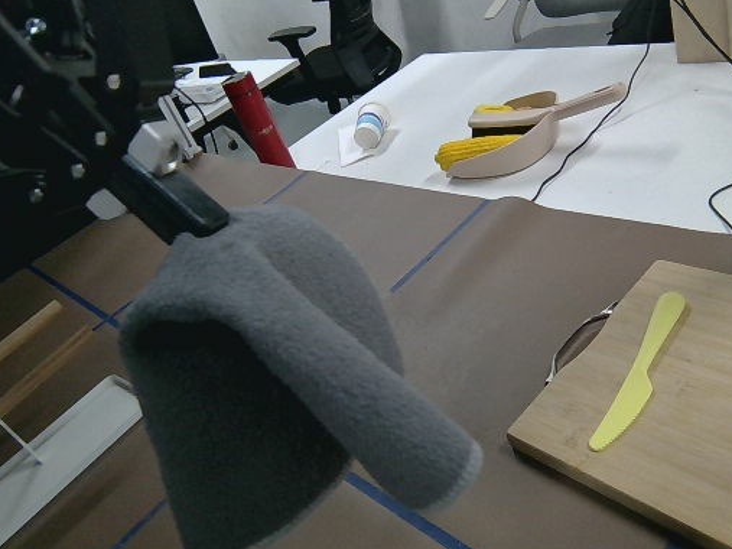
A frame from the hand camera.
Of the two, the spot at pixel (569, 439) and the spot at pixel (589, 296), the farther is the spot at pixel (589, 296).
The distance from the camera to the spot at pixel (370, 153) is 137.3 cm.
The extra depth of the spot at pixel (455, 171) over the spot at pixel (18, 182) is 86.7 cm.
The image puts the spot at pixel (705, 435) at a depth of 45.6 cm.
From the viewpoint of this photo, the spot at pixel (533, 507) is 48.0 cm away.
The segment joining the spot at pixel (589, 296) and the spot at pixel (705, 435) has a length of 20.4 cm.
